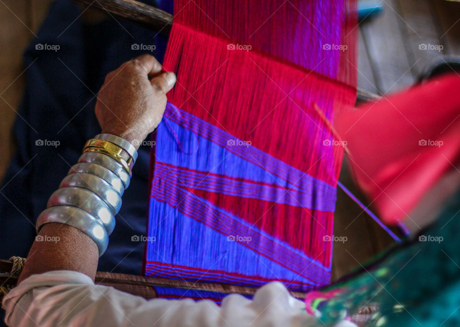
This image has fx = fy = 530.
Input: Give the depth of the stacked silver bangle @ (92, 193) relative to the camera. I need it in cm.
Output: 64.3 centimetres
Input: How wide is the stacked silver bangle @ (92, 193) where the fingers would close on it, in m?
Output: 0.078 metres
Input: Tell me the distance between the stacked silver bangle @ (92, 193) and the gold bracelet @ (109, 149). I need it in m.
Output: 0.071 metres
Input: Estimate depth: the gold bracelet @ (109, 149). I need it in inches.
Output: 27.0 inches
